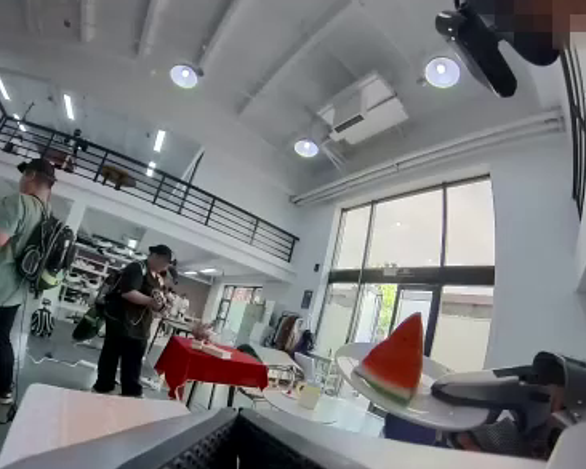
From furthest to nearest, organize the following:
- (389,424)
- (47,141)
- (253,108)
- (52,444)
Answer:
1. (253,108)
2. (47,141)
3. (389,424)
4. (52,444)

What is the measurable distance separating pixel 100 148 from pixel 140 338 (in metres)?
4.737

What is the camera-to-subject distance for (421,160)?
15.680 feet

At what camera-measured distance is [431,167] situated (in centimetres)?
485.0

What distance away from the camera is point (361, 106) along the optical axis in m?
4.195

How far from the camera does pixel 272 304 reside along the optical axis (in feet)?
20.750

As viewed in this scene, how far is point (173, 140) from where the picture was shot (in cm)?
643.0

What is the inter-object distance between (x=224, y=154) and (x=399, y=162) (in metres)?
4.127

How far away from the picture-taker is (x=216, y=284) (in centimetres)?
859.5

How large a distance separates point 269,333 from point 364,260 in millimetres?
2847

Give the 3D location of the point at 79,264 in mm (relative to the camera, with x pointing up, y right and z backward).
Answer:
(-406, -4133, -3550)

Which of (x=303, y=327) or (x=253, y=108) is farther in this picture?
(x=253, y=108)

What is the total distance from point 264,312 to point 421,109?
19.806ft

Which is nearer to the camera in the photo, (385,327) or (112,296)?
(112,296)

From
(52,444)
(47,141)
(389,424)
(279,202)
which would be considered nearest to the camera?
(52,444)

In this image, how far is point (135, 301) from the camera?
5.492 ft

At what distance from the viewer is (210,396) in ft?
6.490

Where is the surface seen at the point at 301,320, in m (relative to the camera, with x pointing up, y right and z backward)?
(-1.938, 0.248, -5.291)

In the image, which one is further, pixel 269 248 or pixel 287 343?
pixel 269 248

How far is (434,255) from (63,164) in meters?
7.578

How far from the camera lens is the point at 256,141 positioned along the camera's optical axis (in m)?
6.793

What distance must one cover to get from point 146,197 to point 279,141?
13.062 ft

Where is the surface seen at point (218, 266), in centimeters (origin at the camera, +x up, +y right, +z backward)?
(-93.8, -224.4, -705.6)
